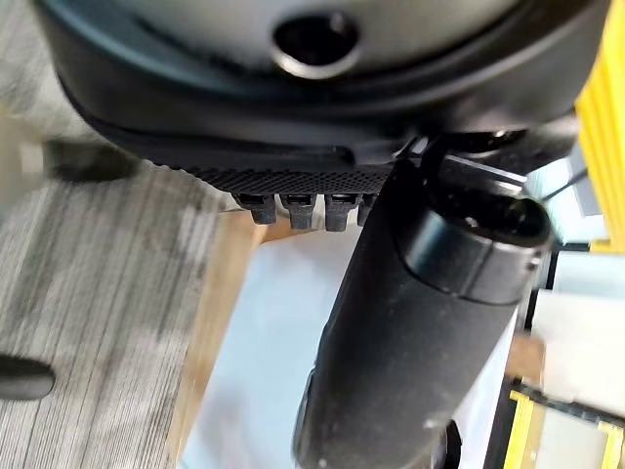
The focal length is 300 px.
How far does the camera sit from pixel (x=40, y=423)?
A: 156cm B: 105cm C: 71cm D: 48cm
D
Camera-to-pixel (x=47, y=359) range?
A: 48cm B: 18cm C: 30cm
A
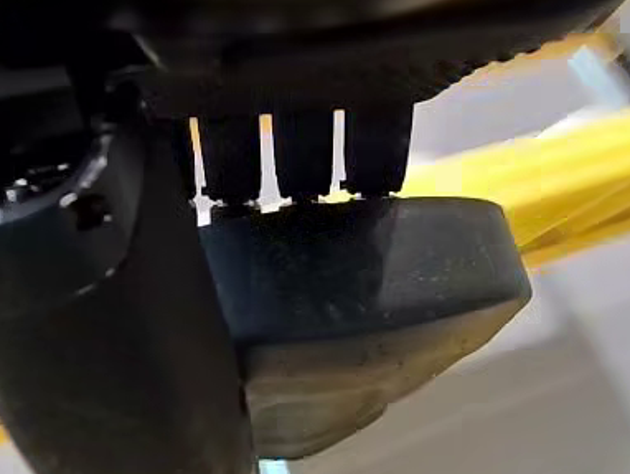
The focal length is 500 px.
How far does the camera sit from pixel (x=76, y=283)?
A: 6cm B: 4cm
A
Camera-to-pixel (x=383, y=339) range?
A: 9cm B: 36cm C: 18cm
A
